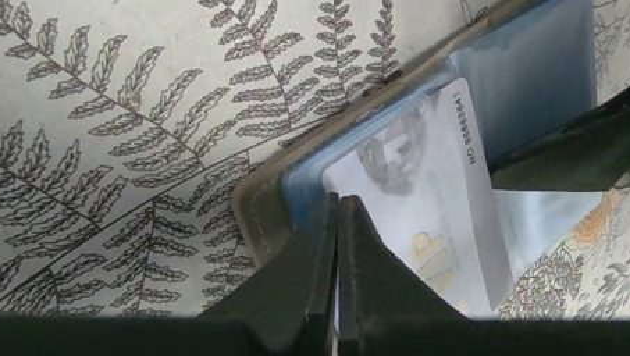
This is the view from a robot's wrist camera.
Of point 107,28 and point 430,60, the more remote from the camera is point 430,60.
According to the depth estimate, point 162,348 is 3.4 centimeters from the camera.
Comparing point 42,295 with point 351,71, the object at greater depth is point 351,71.
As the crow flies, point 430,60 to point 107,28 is 9.4 centimeters.
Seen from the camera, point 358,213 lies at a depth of 12.6 centimeters.
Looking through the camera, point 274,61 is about 13.7 centimeters away.
